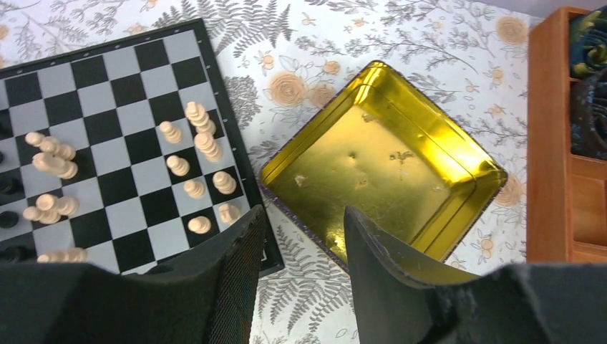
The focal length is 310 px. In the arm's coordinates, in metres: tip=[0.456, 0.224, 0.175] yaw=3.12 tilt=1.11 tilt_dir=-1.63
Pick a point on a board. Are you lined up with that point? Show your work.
Board: at (94, 96)
Spot straight below the gripper: (296, 229)
Error right in the picture ≈ -0.205 m
Error up in the picture ≈ 0.134 m
Picture right, in the arm's axes = (cos(yaw), sin(yaw)) = (cos(3.12), sin(3.12)) = (-1.000, 0.022)
Picture up, in the arm's axes = (-sin(yaw), cos(yaw)) = (-0.022, -1.000)
Move = error right * picture right + error up * picture up = -0.205 * (-1.000, 0.022) + 0.134 * (-0.022, -1.000) = (0.202, -0.139) m
Goal = tip + move = (0.456, 0.224) + (0.202, -0.139) = (0.658, 0.085) m
Length of the move = sqrt(0.202^2 + (-0.139)^2) = 0.245 m
Lined up (within 0.02 m)? 0.245 >= 0.02, so no
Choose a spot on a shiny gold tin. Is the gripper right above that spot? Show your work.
Shiny gold tin: at (380, 157)
Spot straight below the gripper: (296, 229)
Error right in the picture ≈ 0.090 m
Error up in the picture ≈ 0.078 m
Picture right, in the arm's axes = (cos(yaw), sin(yaw)) = (cos(3.12), sin(3.12)) = (-1.000, 0.022)
Picture up, in the arm's axes = (-sin(yaw), cos(yaw)) = (-0.022, -1.000)
Move = error right * picture right + error up * picture up = 0.090 * (-1.000, 0.022) + 0.078 * (-0.022, -1.000) = (-0.092, -0.076) m
Goal = tip + move = (0.456, 0.224) + (-0.092, -0.076) = (0.364, 0.148) m
Length of the move = sqrt((-0.092)^2 + (-0.076)^2) = 0.119 m
Lined up (within 0.02 m)? 0.119 >= 0.02, so no
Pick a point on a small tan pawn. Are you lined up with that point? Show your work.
Small tan pawn: at (171, 132)
Spot straight below the gripper: (296, 229)
Error right in the picture ≈ -0.116 m
Error up in the picture ≈ 0.089 m
Picture right, in the arm's axes = (cos(yaw), sin(yaw)) = (cos(3.12), sin(3.12)) = (-1.000, 0.022)
Picture up, in the arm's axes = (-sin(yaw), cos(yaw)) = (-0.022, -1.000)
Move = error right * picture right + error up * picture up = -0.116 * (-1.000, 0.022) + 0.089 * (-0.022, -1.000) = (0.114, -0.092) m
Goal = tip + move = (0.456, 0.224) + (0.114, -0.092) = (0.570, 0.132) m
Length of the move = sqrt(0.114^2 + (-0.092)^2) = 0.146 m
Lined up (within 0.02 m)? 0.146 >= 0.02, so no
